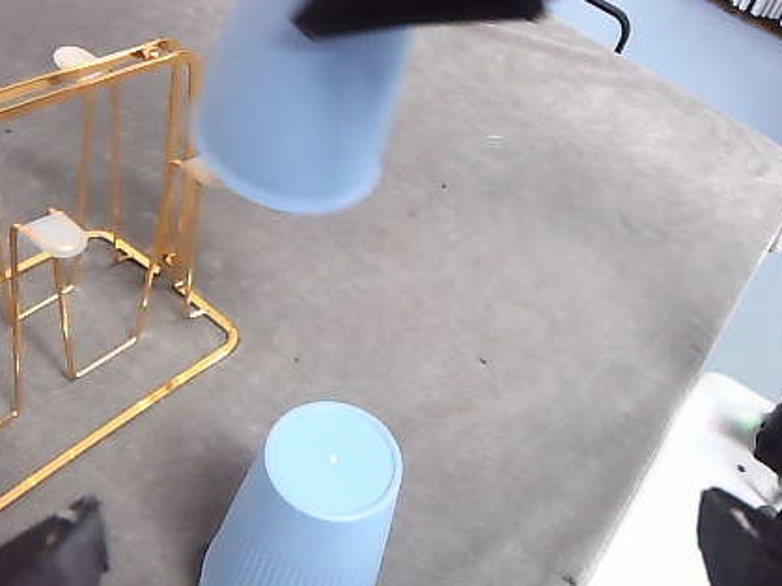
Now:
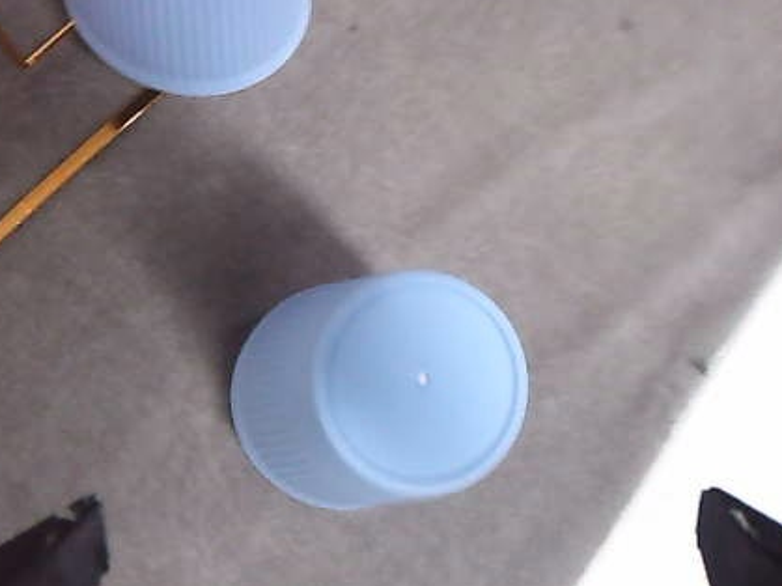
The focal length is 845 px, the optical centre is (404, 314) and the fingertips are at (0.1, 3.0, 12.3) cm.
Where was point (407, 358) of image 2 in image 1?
[323, 447]
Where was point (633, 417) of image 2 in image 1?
out of view
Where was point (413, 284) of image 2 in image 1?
[325, 411]
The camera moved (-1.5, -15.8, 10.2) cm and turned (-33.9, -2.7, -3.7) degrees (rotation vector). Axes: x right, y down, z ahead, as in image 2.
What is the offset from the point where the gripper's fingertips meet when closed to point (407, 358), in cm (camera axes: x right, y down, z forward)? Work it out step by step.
Same point in image 1: (323, 447)
Lens distortion: small
With the camera's turn undone = (323, 447) rotated by (33.9, 2.7, 3.7) degrees = (367, -83)
Shift in y = -83 - 358 = -441 px
Pixels from centre = -83 - 314 = -397 px
Depth = (focal length * move down - pixels from centre * move ahead) / shift = (845 * (-15.8) - (-397) * 10.2) / (-441) = (-13351 - (-4049.4)) / (-441) = -9301.6 / (-441) = 21.1 cm
Right of the camera = (x - centre x) * depth / focal length = (407 - 404) * 21.1 / 845 = 0.1 cm
Down from the camera = (y - centre y) * depth / focal length = (358 - 314) * 21.1 / 845 = 1.1 cm
Offset = (right, down, depth) - fingertips = (0.1, 1.1, 21.1) - (0.1, 3.0, 12.3) = (0.0, -1.9, 8.8) cm
Between the fingers? no
